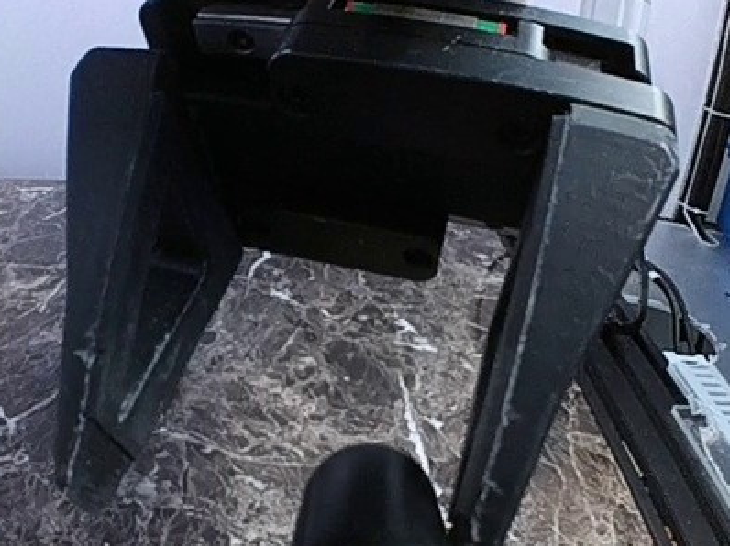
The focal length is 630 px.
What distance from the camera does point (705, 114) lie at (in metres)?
0.687

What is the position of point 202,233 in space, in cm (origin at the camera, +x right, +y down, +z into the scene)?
(-3.5, -0.9, 13.3)

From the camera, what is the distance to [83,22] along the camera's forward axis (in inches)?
24.56

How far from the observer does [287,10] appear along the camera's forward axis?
0.116 meters

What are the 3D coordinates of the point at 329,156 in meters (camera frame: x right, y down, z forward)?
(-0.007, -0.025, 0.132)

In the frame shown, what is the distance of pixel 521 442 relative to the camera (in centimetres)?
8.6

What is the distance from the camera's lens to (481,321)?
0.448 m

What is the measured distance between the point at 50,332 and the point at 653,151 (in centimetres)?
37.5

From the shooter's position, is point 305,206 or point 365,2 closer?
point 365,2

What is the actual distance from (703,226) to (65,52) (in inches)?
31.45

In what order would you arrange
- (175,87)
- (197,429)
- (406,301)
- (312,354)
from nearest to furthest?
(175,87) → (197,429) → (312,354) → (406,301)

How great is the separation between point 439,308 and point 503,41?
0.361m

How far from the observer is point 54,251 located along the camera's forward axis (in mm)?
469

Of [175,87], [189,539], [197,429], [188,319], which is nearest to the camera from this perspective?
[175,87]

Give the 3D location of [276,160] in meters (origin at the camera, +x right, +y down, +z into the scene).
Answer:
(-0.019, -0.025, 0.136)

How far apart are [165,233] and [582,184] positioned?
8.2 centimetres

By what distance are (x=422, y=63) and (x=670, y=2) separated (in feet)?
2.315

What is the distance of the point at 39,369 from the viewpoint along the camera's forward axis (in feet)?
1.089

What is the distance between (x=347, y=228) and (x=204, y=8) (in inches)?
2.28

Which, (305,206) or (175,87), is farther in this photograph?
(305,206)

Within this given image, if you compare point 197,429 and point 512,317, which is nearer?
point 512,317

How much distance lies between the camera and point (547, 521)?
0.276 meters

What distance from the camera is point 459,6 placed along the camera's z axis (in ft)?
0.363
